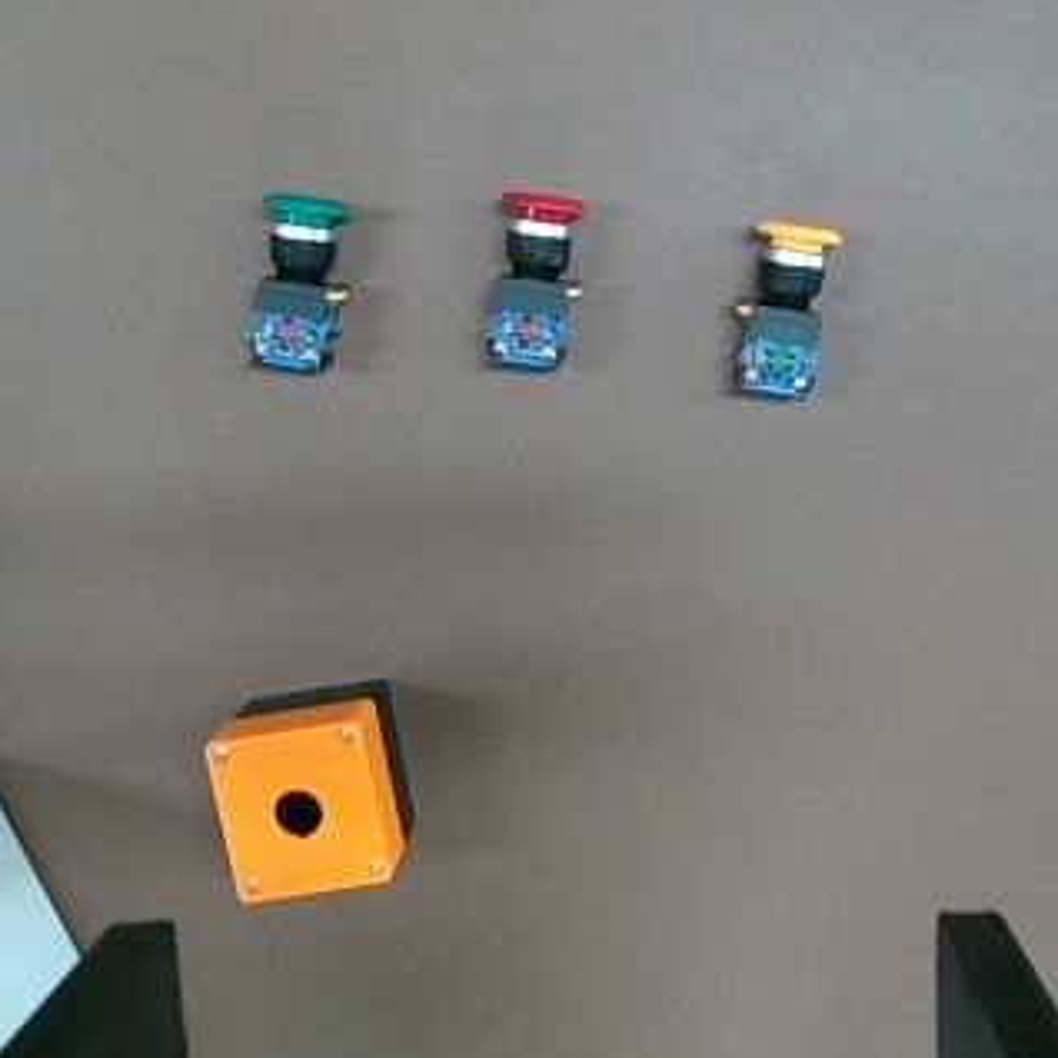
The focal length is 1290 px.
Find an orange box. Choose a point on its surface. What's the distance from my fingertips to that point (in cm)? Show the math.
Where the fingertips would meet: at (558, 939), depth: about 16.4 cm
Orange box: at (307, 766), depth: about 57.3 cm
Ahead = object depth - fingertip depth = 57.3 - 16.4 = 40.9 cm
Right of the fingertips: about -13.9 cm
Down from the fingertips: about 7.2 cm
Distance = sqrt(ahead^2 + right^2 + down^2) = sqrt(40.9^2 + (-13.9)^2 + 7.2^2) = 43.8 cm
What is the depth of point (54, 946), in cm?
62.8
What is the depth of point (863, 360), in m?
0.607
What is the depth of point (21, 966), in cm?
59.6
